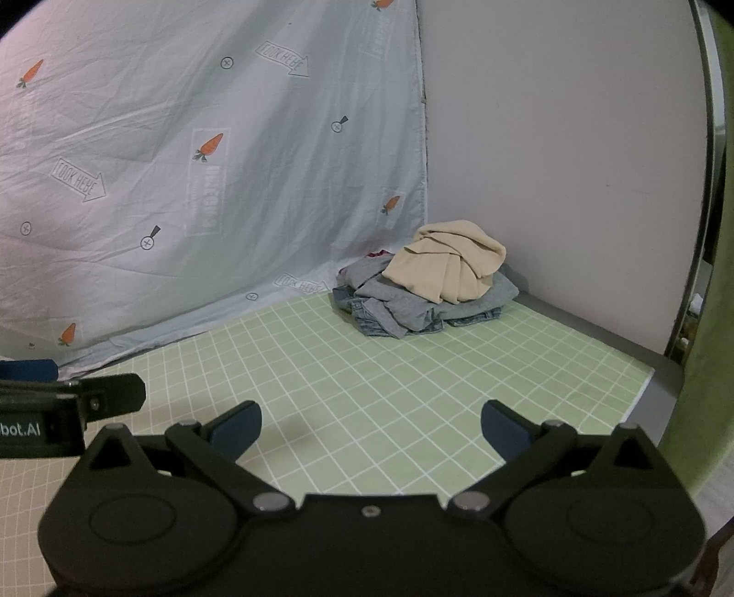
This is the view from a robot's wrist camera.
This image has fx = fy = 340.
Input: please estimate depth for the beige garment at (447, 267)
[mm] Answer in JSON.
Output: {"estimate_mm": 625}
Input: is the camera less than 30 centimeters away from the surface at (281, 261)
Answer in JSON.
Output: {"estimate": false}
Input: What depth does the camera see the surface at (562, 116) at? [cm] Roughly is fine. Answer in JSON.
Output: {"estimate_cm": 49}
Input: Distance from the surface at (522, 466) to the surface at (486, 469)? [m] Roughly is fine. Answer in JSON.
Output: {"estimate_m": 0.34}
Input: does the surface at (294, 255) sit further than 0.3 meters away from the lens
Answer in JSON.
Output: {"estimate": true}
